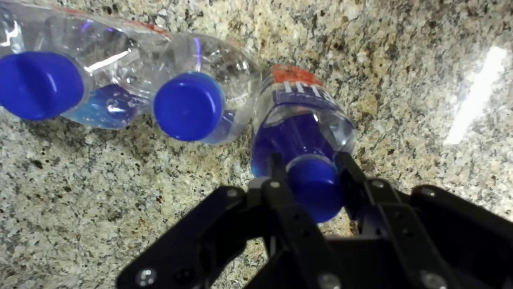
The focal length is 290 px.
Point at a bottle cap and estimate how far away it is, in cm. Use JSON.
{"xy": [314, 183], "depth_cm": 14.3}
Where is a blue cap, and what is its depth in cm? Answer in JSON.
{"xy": [41, 85], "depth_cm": 12.7}
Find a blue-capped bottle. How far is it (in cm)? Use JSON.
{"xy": [303, 129], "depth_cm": 17.2}
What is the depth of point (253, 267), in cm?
38.5
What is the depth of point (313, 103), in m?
0.19
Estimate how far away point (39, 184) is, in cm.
34.4
